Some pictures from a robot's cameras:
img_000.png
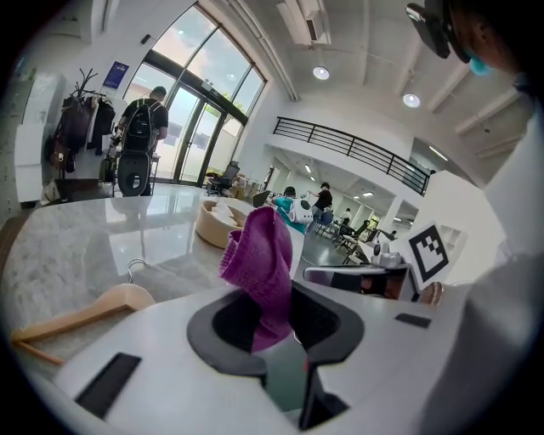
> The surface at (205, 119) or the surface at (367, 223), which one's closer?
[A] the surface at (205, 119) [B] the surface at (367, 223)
A
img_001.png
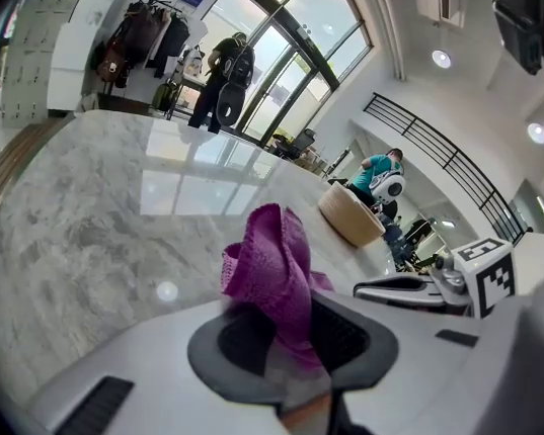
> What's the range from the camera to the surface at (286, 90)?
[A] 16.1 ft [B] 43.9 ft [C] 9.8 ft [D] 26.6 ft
C
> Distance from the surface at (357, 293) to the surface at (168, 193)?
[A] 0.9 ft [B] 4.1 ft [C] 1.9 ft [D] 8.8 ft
A
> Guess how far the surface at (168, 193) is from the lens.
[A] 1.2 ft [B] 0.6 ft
B
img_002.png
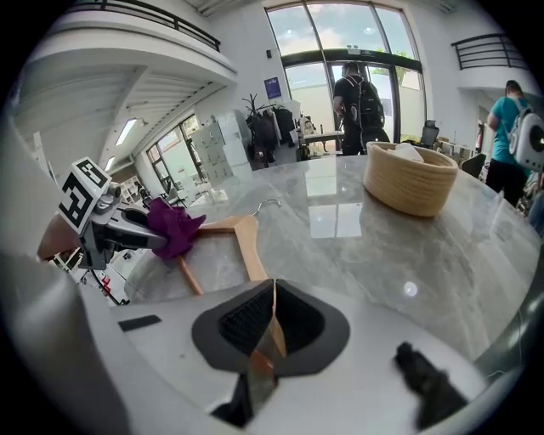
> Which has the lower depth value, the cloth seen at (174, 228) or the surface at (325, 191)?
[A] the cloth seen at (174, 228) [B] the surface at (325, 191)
A
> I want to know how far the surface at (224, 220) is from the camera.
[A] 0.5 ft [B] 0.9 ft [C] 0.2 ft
B
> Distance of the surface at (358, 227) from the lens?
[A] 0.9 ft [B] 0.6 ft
B
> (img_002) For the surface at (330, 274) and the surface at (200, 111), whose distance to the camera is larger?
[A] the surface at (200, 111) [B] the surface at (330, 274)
A
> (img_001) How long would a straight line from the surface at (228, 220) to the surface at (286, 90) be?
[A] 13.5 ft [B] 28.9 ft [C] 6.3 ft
A
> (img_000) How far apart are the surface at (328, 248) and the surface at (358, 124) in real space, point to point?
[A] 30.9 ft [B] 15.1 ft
B
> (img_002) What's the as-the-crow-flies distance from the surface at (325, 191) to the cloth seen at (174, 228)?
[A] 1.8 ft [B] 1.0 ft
B
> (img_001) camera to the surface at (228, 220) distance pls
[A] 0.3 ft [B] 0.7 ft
B
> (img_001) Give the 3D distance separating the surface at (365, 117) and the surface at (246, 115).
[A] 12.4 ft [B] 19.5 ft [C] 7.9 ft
A
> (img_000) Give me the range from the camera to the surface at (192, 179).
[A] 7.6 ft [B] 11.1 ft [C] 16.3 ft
B
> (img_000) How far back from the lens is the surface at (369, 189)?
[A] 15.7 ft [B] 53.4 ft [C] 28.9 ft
A
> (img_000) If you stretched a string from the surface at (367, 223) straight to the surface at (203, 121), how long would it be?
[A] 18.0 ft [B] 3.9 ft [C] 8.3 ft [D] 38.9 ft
A
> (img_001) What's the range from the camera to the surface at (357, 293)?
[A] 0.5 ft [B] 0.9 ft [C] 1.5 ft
A
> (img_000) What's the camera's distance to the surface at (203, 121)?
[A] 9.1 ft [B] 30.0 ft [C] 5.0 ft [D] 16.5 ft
A
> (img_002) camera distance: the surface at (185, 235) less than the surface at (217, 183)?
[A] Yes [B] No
A
